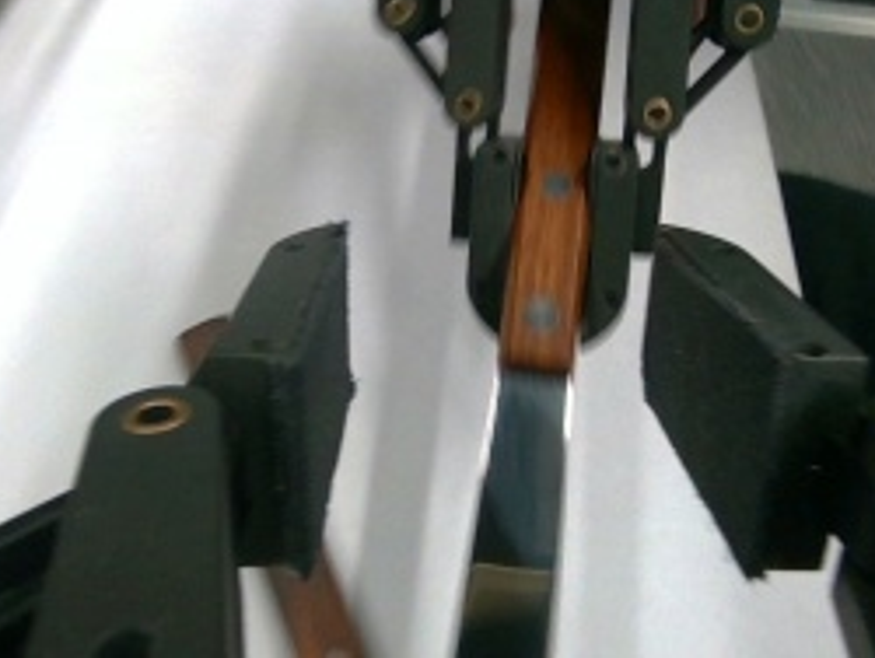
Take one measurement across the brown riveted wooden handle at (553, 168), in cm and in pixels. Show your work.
True size ≈ 1.2 cm
Endpoints: (524, 165), (586, 173)
Apparent size = sqrt((586 - 524)^2 + (173 - 165)^2) = 63 px
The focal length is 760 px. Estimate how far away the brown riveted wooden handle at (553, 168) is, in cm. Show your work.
Depth = focal length * true size / apparent size = 760 * 1.2 / 63 = 14.5 cm
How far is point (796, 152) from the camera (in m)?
0.976
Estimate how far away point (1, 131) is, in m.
0.239
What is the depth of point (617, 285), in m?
0.148
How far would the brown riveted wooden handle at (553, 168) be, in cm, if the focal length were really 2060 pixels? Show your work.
Depth = focal length * true size / apparent size = 2060 * 1.2 / 63 = 39.2 cm
